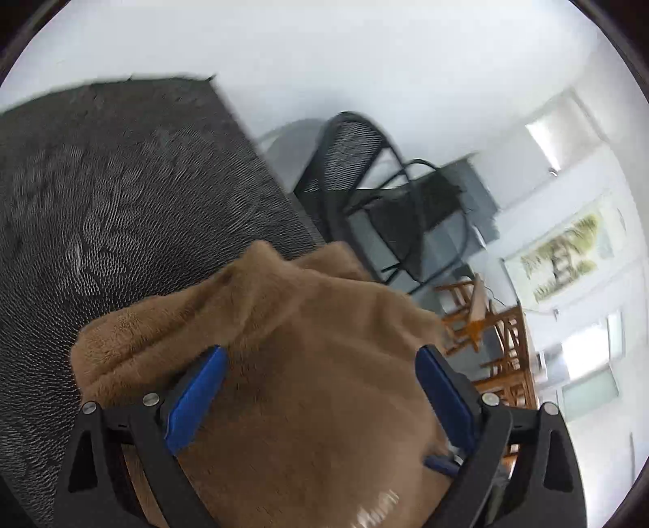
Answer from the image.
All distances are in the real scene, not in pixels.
What's the spatial distance between the spot at x=492, y=238 and the spot at x=198, y=260?
=> Somewhere around 3.319 m.
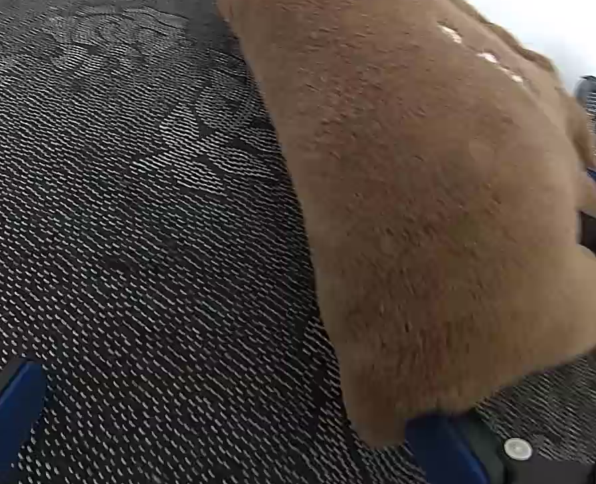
What's the spatial distance between the spot at x=144, y=335 and the spot at x=255, y=121?
=> Somewhere around 0.122 m.
